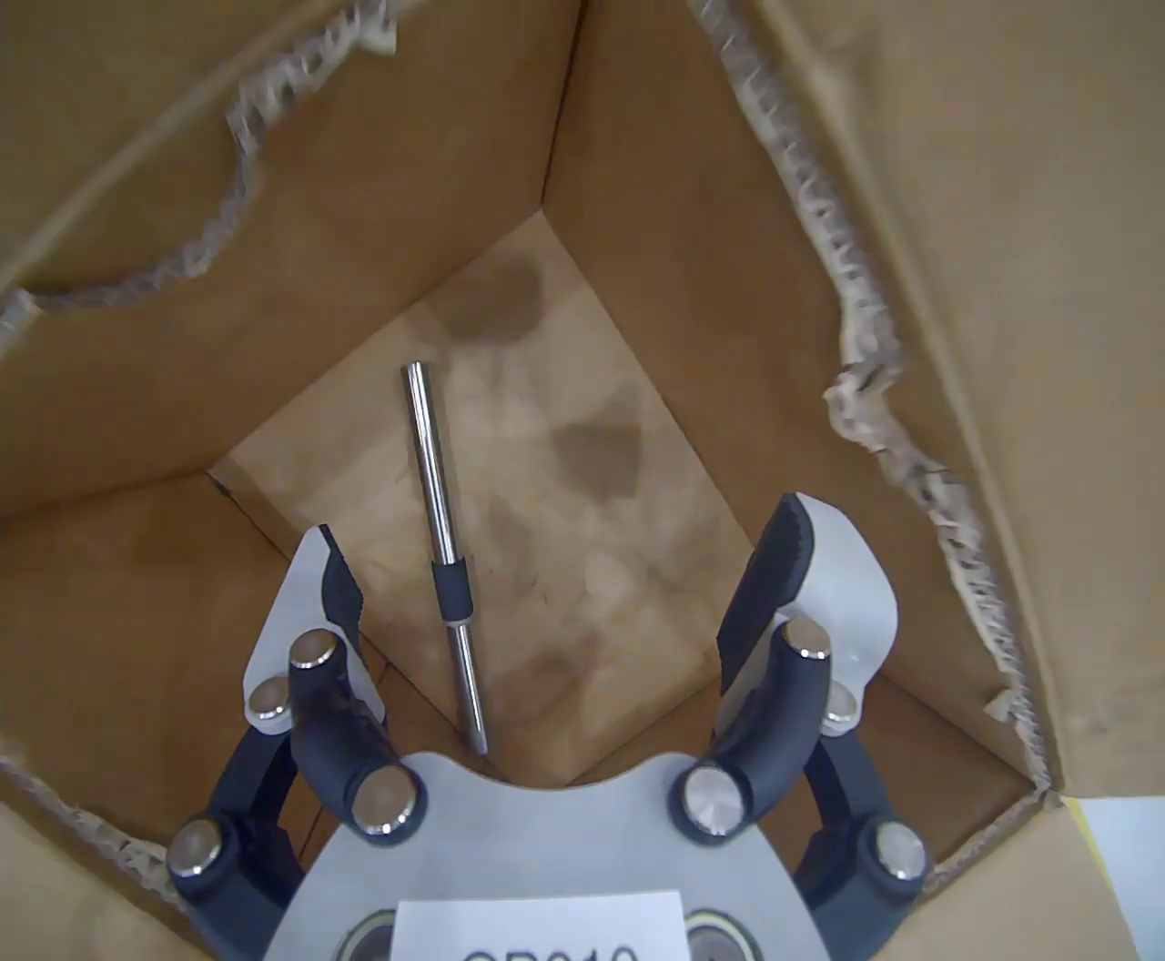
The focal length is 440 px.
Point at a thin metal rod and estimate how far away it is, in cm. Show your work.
Location: (440, 537)
Edge pixels: (415, 361), (480, 754)
Size in the image = sqrt((480 - 415)^2 + (754 - 361)^2) = 398 px
Physical size: about 22.7 cm
Distance from the camera = focal length * physical size / size in the image = 440 * 22.7 / 398 = 25.1 cm
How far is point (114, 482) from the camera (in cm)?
15.3
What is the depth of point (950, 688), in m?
0.17
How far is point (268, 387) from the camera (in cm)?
18.4
